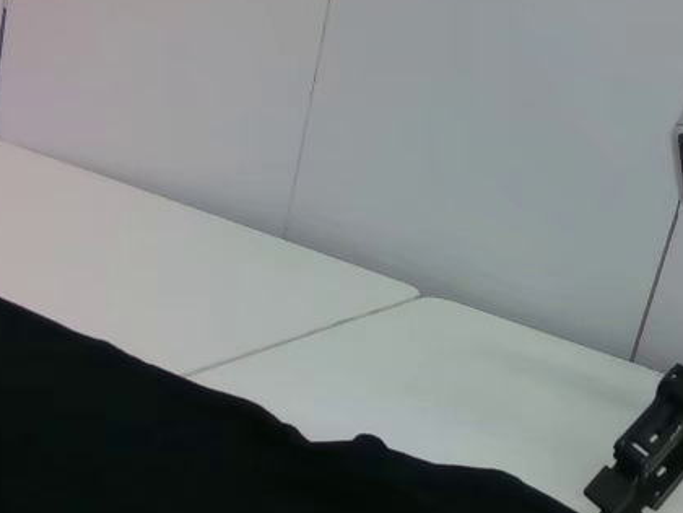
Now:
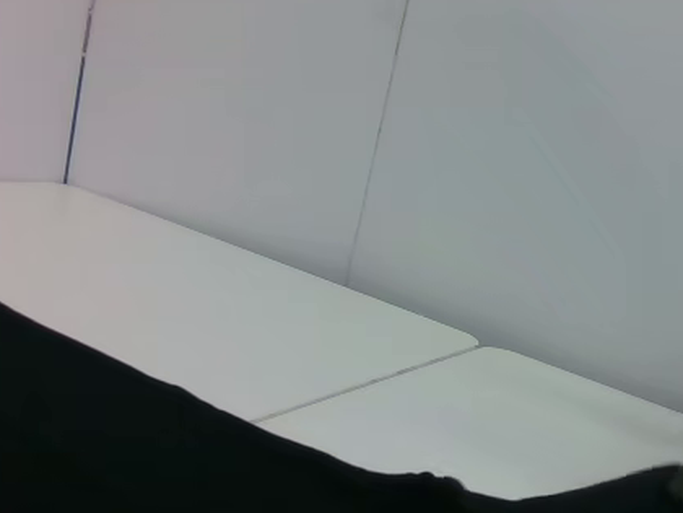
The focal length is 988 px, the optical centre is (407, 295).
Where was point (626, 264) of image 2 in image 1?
[564, 213]
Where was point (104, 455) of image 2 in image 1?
[25, 411]
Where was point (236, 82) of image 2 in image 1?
[165, 29]
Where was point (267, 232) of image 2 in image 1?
[201, 185]
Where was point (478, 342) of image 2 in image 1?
[419, 293]
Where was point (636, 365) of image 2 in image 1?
[575, 314]
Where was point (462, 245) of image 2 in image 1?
[401, 196]
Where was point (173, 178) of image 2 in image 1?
[102, 130]
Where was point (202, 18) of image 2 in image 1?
out of view
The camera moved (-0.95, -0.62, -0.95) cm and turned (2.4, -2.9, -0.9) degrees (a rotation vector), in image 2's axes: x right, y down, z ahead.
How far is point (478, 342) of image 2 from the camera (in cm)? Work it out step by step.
Match in image 1: (419, 293)
Lens distortion: small
With the camera's turn undone = (419, 293) rotated by (-2.4, 2.9, 0.9) degrees = (469, 335)
Shift in x = 469 − 478 = -9 px, too small to triangulate
Depth ≈ 92.7 cm
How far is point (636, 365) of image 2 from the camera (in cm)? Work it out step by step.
Match in image 1: (575, 314)
Lens distortion: small
With the camera's turn undone = (575, 314) rotated by (-2.4, 2.9, 0.9) degrees = (627, 359)
Shift in x = 627 − 636 = -9 px, too small to triangulate
Depth ≈ 86.6 cm
